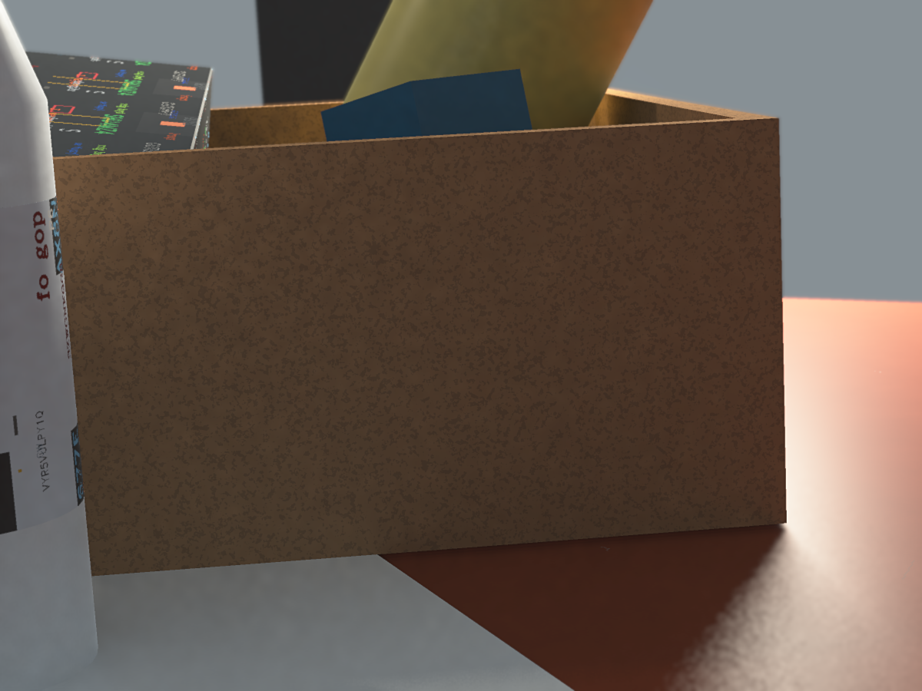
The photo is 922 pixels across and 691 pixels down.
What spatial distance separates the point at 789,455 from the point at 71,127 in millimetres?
266

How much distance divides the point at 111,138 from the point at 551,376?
16.4 cm

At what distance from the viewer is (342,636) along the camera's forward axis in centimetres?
44.3

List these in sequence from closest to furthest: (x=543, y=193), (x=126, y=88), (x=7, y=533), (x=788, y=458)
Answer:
(x=7, y=533)
(x=543, y=193)
(x=788, y=458)
(x=126, y=88)

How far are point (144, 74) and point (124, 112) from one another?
9.8cm

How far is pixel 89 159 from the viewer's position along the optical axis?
48.4 centimetres

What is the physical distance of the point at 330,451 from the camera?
504 millimetres

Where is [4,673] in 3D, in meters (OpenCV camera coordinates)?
(-0.107, 0.077, 0.410)

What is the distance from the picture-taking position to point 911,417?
650mm

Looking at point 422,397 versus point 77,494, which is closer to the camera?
point 77,494

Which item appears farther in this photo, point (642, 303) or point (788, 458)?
point (788, 458)

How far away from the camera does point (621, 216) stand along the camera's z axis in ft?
1.641

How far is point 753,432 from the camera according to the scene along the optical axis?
1.689 ft

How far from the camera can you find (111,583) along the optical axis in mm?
497

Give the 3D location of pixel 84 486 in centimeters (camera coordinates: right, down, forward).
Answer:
(-10.7, 4.0, 49.9)

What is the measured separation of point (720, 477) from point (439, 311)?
0.098m

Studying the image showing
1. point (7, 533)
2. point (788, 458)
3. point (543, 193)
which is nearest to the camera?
point (7, 533)

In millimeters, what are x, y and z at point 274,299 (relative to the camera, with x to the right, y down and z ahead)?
(-53, -13, 495)

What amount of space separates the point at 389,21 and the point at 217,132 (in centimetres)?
13.6

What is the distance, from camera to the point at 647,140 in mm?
497

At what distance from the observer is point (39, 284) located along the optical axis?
16.08 inches

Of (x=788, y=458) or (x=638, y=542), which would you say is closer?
(x=638, y=542)

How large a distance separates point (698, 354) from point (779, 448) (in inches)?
1.50
